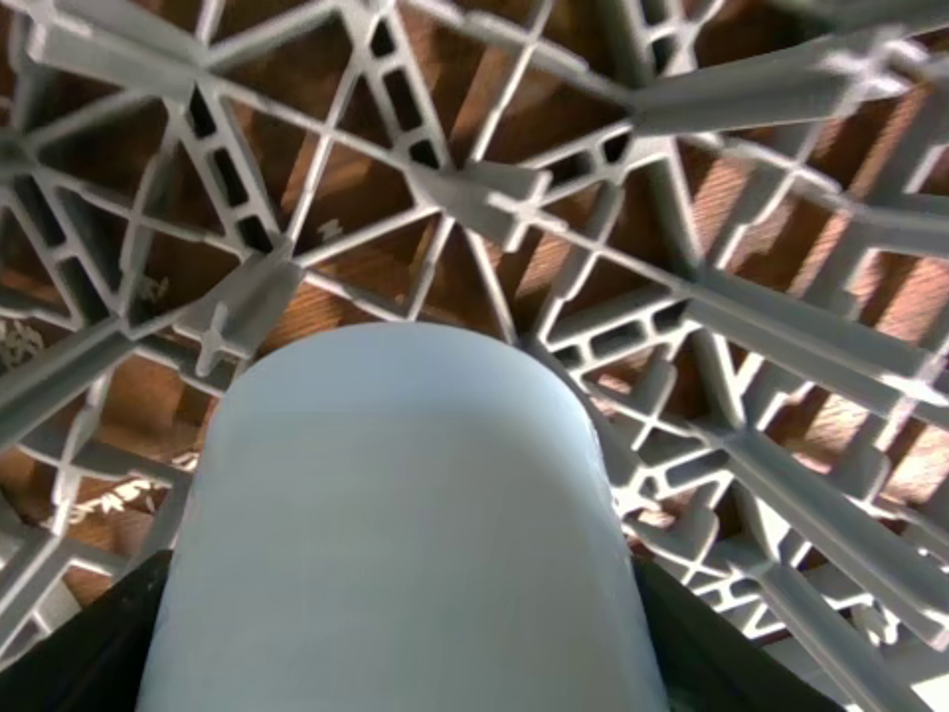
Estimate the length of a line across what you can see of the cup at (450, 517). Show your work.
True size ≈ 5.8 cm
Endpoints: (184, 517), (615, 517)
Apparent size = 615 − 184 = 431 px
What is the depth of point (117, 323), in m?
0.176
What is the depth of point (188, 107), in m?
0.163
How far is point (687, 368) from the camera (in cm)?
19.8
